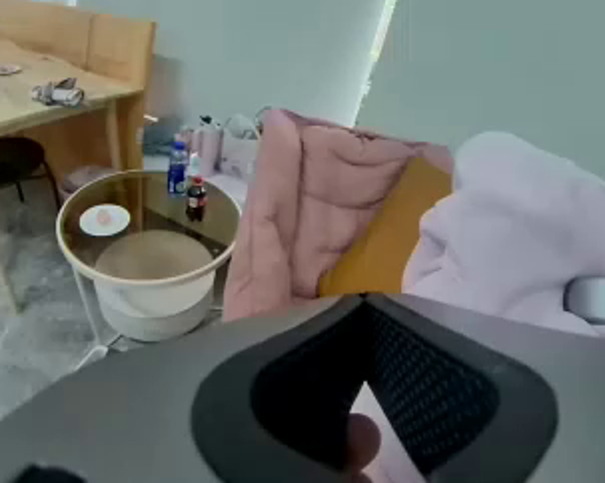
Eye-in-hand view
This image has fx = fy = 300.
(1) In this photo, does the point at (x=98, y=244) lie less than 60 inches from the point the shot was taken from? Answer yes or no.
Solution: Yes.
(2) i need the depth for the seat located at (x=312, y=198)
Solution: 36.1 inches.
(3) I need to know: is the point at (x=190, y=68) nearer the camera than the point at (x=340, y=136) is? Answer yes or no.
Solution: No.
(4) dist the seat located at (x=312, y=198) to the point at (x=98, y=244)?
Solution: 25.8 inches.
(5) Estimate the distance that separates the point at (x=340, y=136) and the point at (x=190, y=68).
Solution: 35.6 inches.
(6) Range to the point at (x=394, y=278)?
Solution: 30.1 inches.
